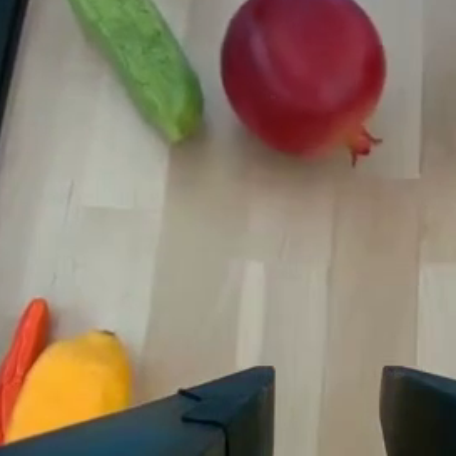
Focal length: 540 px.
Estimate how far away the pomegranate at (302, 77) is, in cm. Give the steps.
True size ≈ 7.8 cm
Endpoints: (221, 77), (385, 77)
Size in pixels = 385 − 221 = 164 px
Depth = focal length × true size / size in pixels = 540 × 7.8 / 164 = 25.7 cm
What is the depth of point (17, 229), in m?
0.294
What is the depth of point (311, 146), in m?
0.265
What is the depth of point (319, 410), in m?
0.268
